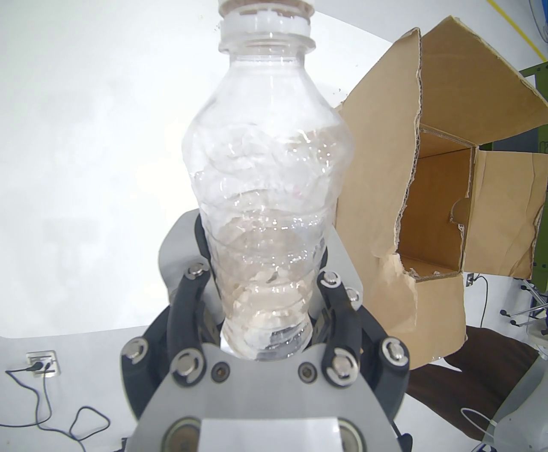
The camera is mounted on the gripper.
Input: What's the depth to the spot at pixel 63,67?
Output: The depth is 257 mm.
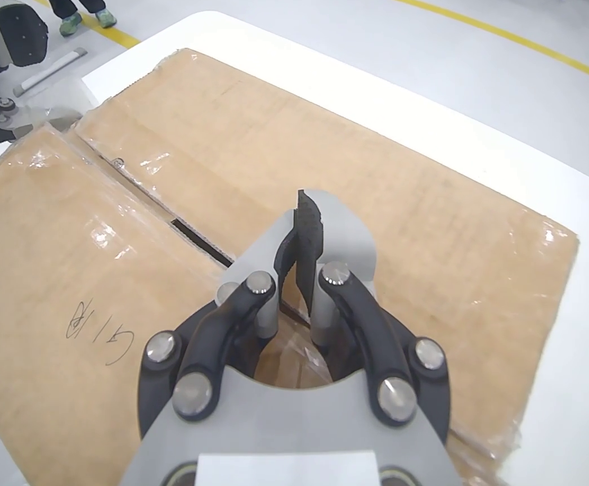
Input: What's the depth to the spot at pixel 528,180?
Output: The depth is 332 mm.
